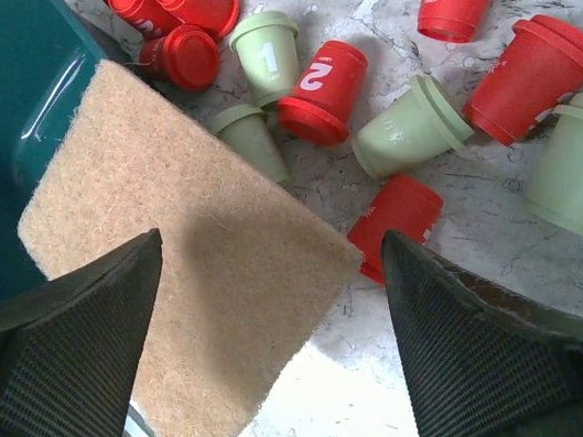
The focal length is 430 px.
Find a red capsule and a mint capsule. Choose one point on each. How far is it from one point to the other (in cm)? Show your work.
Red capsule: at (325, 90), depth: about 19.1 cm
Mint capsule: at (408, 128), depth: about 17.0 cm
Difference in the image plane: about 3.6 cm
Depth difference = 19.1 - 17.0 = 2.1 cm
Straight-line distance = sqrt(difference in the image plane^2 + depth difference^2) = sqrt(3.6^2 + 2.1^2) = 4.2 cm
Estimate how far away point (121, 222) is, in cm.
17.5
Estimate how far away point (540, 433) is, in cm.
6.4
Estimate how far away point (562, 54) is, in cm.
14.6
